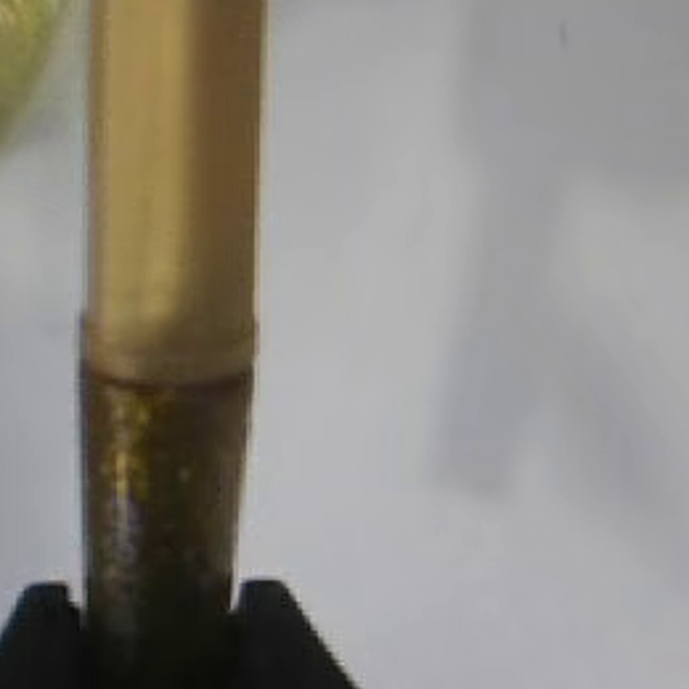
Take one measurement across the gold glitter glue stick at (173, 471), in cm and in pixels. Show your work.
Actual span: about 1.2 cm
Edge pixels: (82, 469), (244, 474)
Span in the image = sqrt((244 - 82)^2 + (474 - 469)^2) = 162 px
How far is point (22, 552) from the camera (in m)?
0.294
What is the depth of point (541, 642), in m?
0.235
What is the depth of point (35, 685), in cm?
9.7
